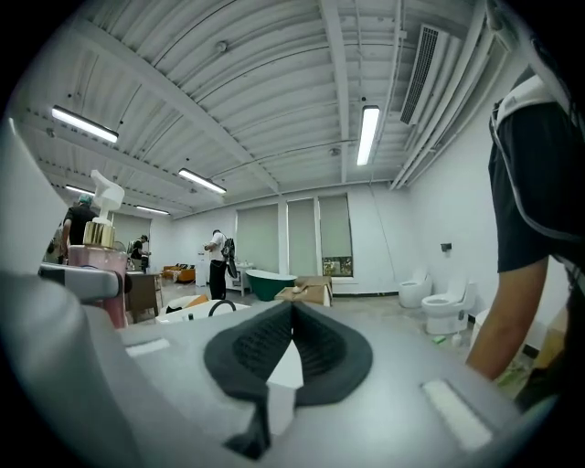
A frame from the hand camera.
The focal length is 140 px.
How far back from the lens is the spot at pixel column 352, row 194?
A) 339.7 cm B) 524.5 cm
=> A)
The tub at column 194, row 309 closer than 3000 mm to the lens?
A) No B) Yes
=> B)
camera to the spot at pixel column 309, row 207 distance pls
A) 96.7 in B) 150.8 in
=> B)
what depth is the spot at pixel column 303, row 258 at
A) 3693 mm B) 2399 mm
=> A)
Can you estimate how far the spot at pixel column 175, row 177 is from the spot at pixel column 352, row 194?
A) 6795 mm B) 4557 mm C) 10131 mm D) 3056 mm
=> B)
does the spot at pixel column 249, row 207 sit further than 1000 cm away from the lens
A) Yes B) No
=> B)
